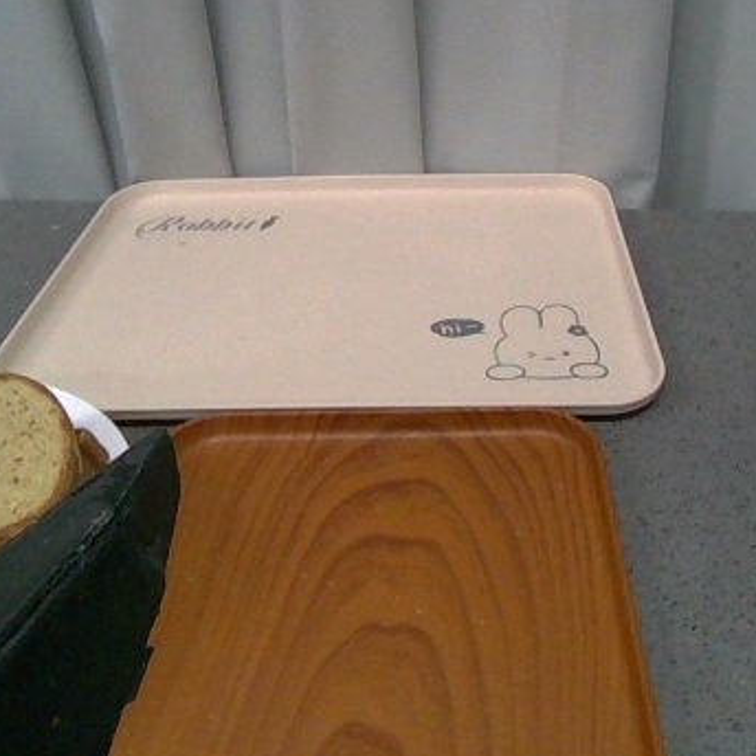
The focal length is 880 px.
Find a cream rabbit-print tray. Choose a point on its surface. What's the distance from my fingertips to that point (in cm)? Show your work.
Where the fingertips would meet: pixel (518, 450), depth ≈ 10.0 cm
Cream rabbit-print tray: pixel (383, 288), depth ≈ 56.3 cm
Forward = object depth - fingertip depth = 56.3 - 10.0 = 46.3 cm
Right of the fingertips ≈ -5.1 cm
Down from the fingertips ≈ 0.0 cm
Total distance = √(forward² + right² + down²) = √(46.3² + (-5.1)² + 0.0²) = 46.6 cm
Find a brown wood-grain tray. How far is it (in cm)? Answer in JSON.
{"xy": [396, 585], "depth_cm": 36.8}
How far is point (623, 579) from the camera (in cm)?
36.0
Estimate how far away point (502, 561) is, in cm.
37.7
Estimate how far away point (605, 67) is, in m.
0.612
